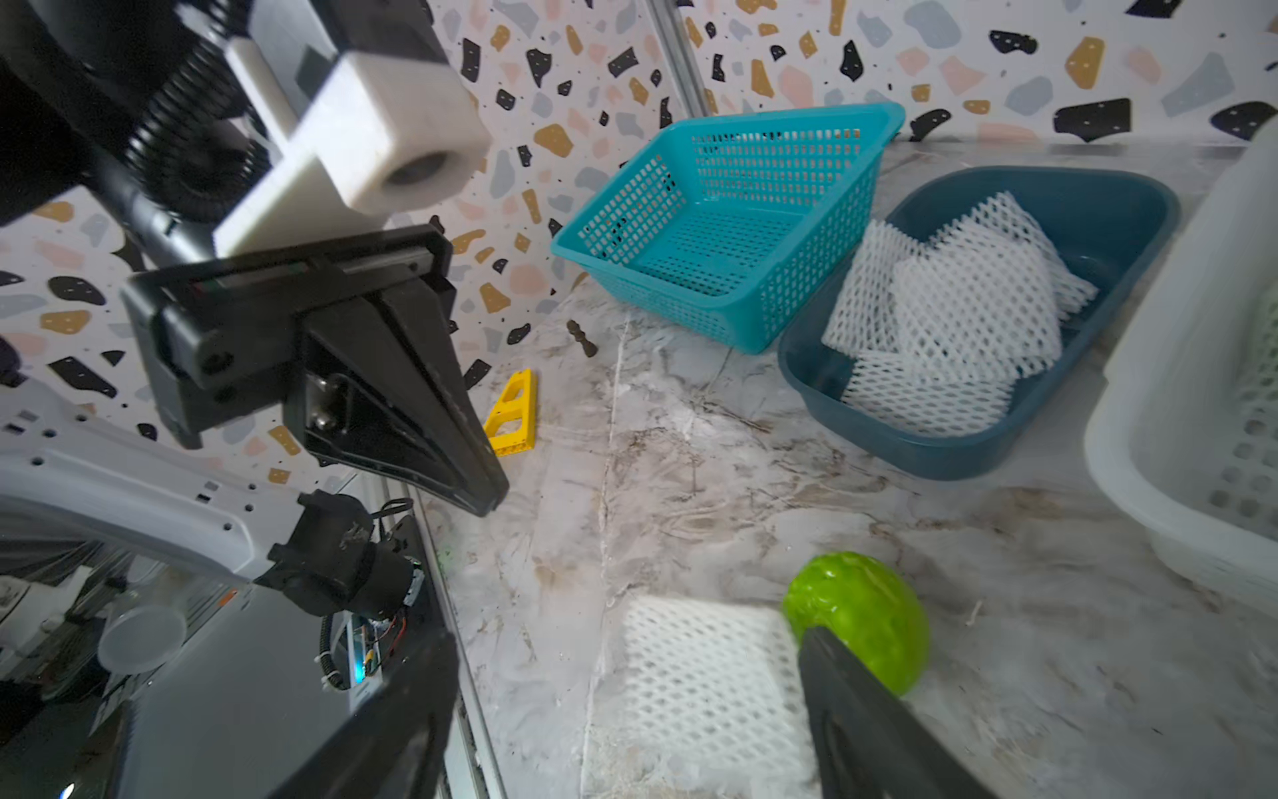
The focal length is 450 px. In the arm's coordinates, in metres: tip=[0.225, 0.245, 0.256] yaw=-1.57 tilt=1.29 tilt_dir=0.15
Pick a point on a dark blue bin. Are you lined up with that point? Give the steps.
Dark blue bin: at (1107, 218)
Going straight down, the gripper lands at: (829, 797)
Gap right in the picture ~ 0.282 m
Gap up in the picture ~ 0.278 m
Picture right, in the arm's axes = (cos(yaw), sin(yaw)) = (cos(-1.57), sin(-1.57)) = (0.001, -1.000)
Picture up, in the arm's axes = (-sin(yaw), cos(yaw)) = (1.000, 0.001)
Move = gap right * picture right + gap up * picture up = 0.282 * (0.001, -1.000) + 0.278 * (1.000, 0.001) = (0.278, -0.282) m
New position = tip + move = (0.225, 0.245) + (0.278, -0.282) = (0.503, -0.037) m
Distance to move = sqrt(0.278**2 + (-0.282)**2) = 0.396 m
Lined up (within 0.02 m)? 0.396 >= 0.02, so no
